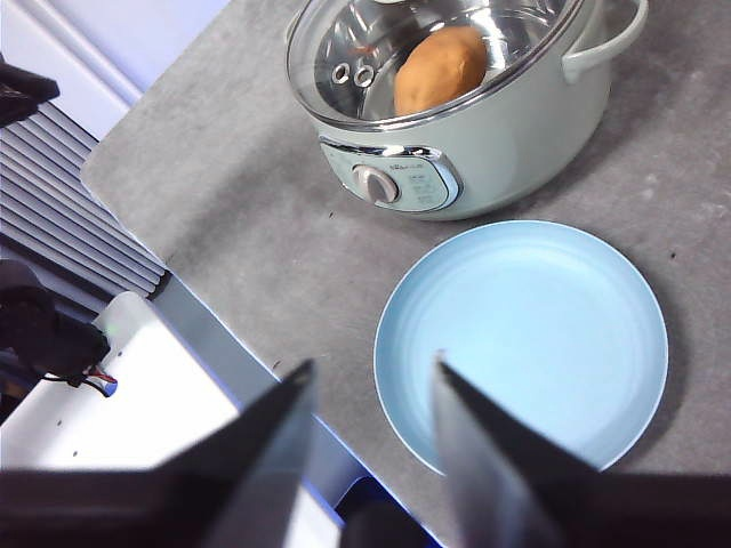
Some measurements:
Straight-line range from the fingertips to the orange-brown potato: 0.328 m.
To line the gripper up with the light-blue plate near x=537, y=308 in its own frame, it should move 0.121 m right and 0.091 m down.
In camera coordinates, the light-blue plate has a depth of 0.383 m.
